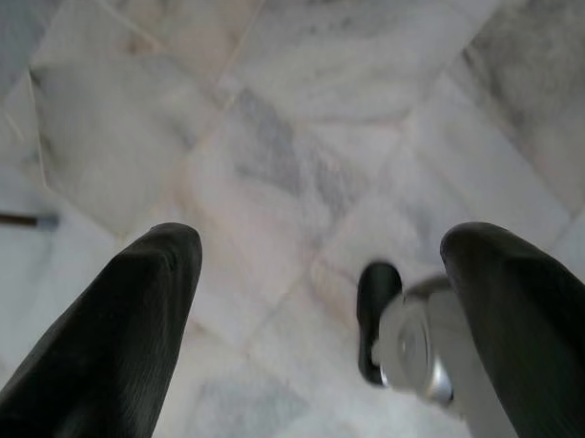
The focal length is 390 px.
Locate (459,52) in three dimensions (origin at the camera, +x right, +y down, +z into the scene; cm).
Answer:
(27.2, -27.1, 61.9)

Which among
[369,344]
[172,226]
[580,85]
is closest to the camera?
[172,226]

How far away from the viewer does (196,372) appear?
24.75 inches

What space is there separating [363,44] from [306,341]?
49.1cm

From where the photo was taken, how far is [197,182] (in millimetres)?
637

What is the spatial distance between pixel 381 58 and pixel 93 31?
0.483 m

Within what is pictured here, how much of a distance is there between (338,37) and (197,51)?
0.766ft

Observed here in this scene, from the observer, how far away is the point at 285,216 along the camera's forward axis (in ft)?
2.065

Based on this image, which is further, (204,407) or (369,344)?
(204,407)

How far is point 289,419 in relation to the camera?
0.620 meters

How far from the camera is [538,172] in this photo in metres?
0.613

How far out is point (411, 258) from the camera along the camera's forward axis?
24.45 inches

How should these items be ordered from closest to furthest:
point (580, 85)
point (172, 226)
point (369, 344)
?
point (172, 226) < point (369, 344) < point (580, 85)

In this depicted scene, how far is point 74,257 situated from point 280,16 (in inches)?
20.59

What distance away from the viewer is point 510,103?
2.016 ft

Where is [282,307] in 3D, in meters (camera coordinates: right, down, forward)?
(-0.015, 0.144, 0.626)

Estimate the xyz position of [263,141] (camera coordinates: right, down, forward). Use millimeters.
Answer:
(-46, -126, 632)

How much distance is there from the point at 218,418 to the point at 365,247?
0.364m

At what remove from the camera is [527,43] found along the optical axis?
2.018 ft

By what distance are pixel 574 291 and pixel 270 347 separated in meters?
0.598

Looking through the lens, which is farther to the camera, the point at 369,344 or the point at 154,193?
the point at 154,193

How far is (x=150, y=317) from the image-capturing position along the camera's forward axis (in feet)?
0.223
